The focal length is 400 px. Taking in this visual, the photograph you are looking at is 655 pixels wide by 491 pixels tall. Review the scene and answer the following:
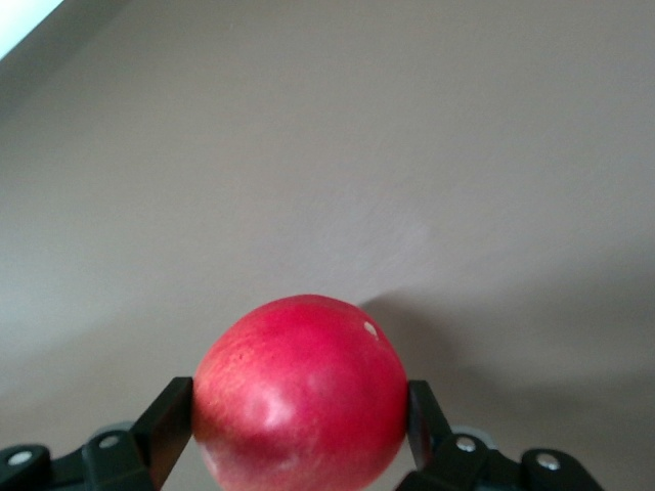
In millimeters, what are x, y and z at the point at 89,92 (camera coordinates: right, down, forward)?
(-197, -127, 321)

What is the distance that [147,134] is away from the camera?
29.4 cm

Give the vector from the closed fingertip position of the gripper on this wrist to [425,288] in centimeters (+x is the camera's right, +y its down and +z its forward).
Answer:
(6.1, -3.8, 4.5)

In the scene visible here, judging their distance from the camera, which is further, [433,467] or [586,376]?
[586,376]

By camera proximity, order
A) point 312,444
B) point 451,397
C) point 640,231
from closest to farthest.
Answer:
point 312,444 → point 640,231 → point 451,397

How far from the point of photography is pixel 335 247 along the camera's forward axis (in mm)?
230

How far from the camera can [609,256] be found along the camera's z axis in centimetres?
17.6

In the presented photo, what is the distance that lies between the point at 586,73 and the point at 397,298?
141 mm

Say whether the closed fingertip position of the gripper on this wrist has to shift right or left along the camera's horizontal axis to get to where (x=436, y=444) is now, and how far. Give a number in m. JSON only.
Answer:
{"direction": "right", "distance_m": 0.041}

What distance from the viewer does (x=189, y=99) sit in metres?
0.280

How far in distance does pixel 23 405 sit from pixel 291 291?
0.280 m

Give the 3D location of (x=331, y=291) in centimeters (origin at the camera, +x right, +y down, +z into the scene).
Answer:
(0.1, 2.5, 23.0)

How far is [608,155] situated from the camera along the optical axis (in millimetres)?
179

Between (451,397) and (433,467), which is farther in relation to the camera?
(451,397)

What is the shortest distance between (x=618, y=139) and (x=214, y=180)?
8.96 inches

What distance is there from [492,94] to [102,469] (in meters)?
0.218

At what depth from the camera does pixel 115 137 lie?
1.010 ft

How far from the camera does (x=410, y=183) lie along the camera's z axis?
0.705 feet

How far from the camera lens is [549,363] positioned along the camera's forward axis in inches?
7.23

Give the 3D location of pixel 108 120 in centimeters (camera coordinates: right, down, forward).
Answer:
(-17.5, -10.1, 31.1)

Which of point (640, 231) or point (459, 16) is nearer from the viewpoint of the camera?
point (640, 231)

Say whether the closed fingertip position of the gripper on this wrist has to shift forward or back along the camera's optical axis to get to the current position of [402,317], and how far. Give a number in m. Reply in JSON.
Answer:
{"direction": "forward", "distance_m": 0.048}

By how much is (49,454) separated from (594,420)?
0.207 metres

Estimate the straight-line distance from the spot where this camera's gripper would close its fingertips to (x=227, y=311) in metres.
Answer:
0.110

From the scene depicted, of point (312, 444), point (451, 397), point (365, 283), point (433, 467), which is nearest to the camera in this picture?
point (433, 467)

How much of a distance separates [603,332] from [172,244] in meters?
0.259

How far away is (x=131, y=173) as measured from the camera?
11.78 inches
